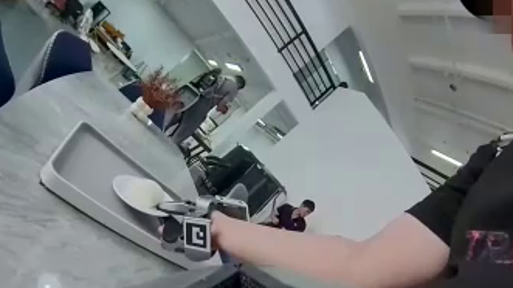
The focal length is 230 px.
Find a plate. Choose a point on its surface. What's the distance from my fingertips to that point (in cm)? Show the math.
Where the fingertips would meet: at (250, 256), depth ~ 11.0 cm
Plate: at (143, 194), depth ~ 48.4 cm
Ahead = object depth - fingertip depth = 48.4 - 11.0 = 37.4 cm
Right of the fingertips ~ -20.5 cm
Down from the fingertips ~ 4.5 cm
Total distance = sqrt(ahead**2 + right**2 + down**2) = sqrt(37.4**2 + (-20.5)**2 + 4.5**2) = 42.9 cm
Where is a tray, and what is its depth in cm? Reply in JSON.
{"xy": [81, 171], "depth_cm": 41.8}
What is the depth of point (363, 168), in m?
3.19
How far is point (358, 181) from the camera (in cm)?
309.1
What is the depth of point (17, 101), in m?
0.38
